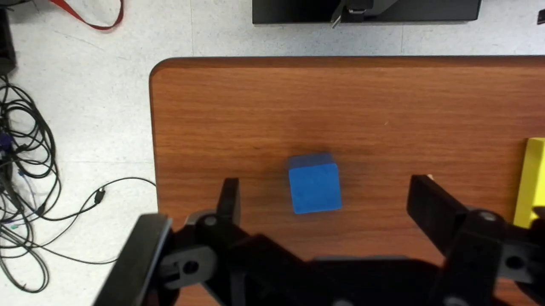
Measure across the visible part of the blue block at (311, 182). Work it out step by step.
Real size ≈ 2.6 cm
Edge pixels: (290, 185), (338, 180)
Apparent size = sqrt((338 - 290)^2 + (185 - 180)^2) = 48 px
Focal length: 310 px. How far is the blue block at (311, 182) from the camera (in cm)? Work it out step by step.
Depth = focal length * real size / apparent size = 310 * 2.6 / 48 = 16.8 cm
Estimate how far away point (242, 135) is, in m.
0.22
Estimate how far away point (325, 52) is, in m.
0.92
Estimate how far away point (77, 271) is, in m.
1.13
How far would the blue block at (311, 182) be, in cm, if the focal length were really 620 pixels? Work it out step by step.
Depth = focal length * real size / apparent size = 620 * 2.6 / 48 = 33.6 cm
